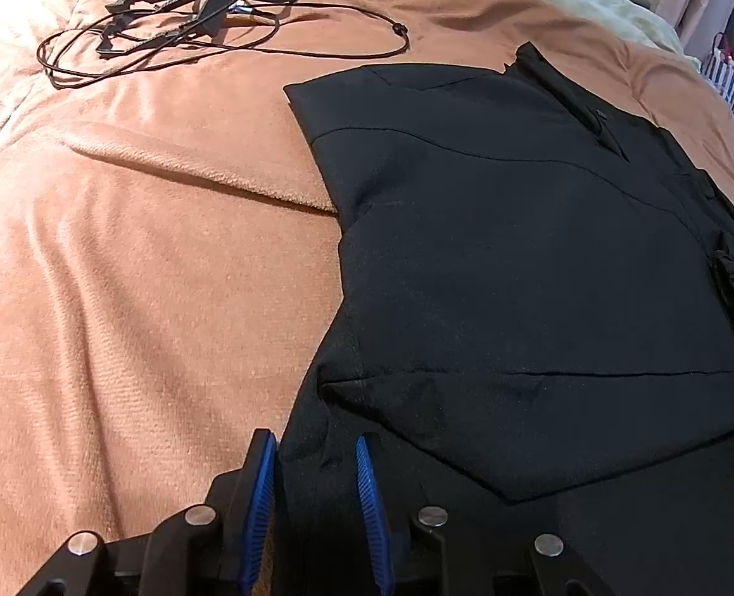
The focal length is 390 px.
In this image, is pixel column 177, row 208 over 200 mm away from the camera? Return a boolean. False
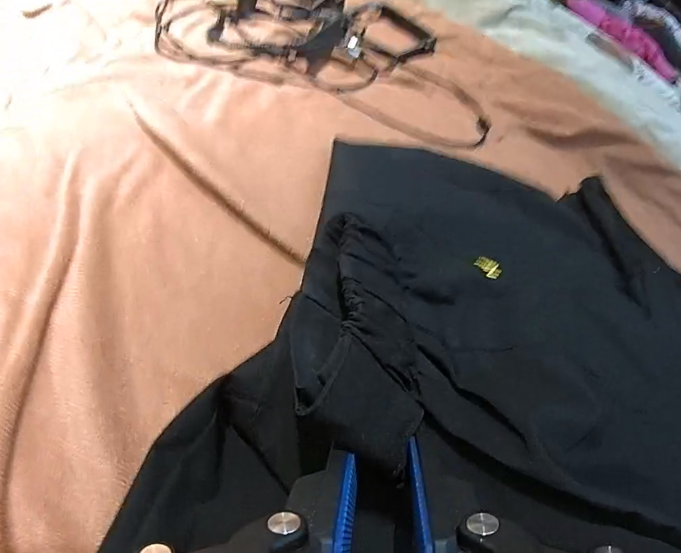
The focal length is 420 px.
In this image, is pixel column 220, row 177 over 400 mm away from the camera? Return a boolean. False
